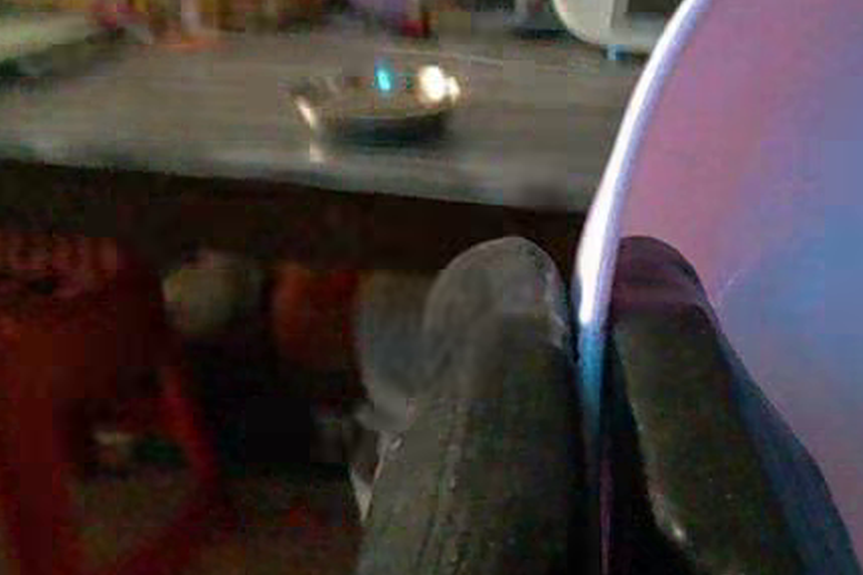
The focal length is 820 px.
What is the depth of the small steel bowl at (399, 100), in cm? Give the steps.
Physical size ≈ 12.5 cm
Edge pixels: (292, 100), (459, 100)
Size in pixels = 459 - 292 = 167 px
Depth = focal length * physical size / size in pixels = 820 * 12.5 / 167 = 61.4 cm
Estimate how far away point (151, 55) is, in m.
0.83
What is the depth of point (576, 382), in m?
0.07
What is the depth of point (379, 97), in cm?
62.8
